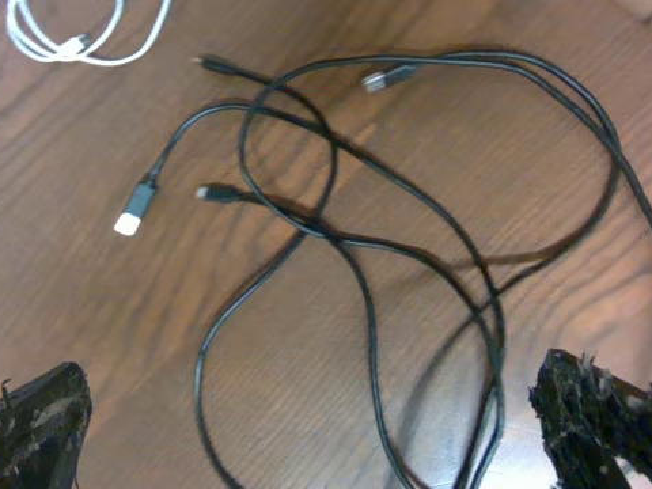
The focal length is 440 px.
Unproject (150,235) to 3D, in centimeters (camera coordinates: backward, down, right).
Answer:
(-33.3, -0.7, -13.6)

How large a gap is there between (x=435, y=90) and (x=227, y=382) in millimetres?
250

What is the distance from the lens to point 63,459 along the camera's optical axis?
0.083m

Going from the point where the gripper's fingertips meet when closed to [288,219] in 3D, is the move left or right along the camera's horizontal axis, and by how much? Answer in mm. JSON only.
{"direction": "left", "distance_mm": 21}

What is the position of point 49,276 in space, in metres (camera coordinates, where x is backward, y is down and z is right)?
(-0.348, 0.026, -0.226)

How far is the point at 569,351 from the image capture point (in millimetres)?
275

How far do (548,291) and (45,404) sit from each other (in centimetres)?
27.8

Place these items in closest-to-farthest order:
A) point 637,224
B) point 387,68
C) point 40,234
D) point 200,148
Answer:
point 637,224
point 387,68
point 200,148
point 40,234

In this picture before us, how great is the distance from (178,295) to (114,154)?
12.7 centimetres

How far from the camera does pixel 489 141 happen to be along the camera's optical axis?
0.963 feet

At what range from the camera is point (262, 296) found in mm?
314

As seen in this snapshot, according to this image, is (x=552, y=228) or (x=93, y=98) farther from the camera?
(x=93, y=98)

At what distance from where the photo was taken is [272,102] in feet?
1.058

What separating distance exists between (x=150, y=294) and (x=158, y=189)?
81mm

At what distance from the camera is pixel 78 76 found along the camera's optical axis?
0.358 meters

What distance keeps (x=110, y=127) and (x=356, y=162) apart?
0.203m

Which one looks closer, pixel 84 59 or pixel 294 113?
pixel 294 113

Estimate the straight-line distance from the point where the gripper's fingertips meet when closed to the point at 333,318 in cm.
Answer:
20.9

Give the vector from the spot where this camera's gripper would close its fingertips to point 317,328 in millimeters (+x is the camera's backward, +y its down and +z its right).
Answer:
(-210, 23, -1)

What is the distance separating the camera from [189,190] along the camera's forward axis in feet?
1.083

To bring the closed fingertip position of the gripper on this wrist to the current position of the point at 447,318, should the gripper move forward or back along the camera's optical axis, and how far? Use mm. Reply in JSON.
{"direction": "forward", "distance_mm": 196}

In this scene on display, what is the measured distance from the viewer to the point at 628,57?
0.283 metres

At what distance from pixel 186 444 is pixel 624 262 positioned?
31.5 centimetres

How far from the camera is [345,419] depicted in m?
0.297

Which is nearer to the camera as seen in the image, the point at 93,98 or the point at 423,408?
the point at 423,408

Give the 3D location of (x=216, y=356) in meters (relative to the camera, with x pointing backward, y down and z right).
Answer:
(-0.316, 0.081, -0.079)

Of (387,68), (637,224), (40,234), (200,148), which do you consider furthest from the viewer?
(40,234)
